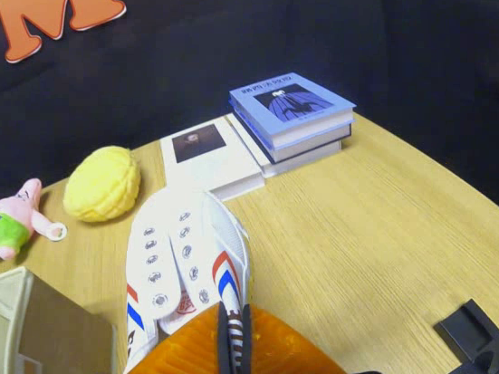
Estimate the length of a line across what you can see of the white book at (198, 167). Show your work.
True size ≈ 16.1 cm
Endpoints: (166, 180), (247, 149)
Size in pixels = √((247 − 166)² + (180 − 149)²) = 87 px
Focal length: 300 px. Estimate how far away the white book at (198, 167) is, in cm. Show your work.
Depth = focal length × true size / size in pixels = 300 × 16.1 / 87 = 55.5 cm
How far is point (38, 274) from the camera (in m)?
0.44
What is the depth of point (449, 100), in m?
0.69
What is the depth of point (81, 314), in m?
0.28
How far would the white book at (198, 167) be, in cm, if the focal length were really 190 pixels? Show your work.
Depth = focal length × true size / size in pixels = 190 × 16.1 / 87 = 35.2 cm
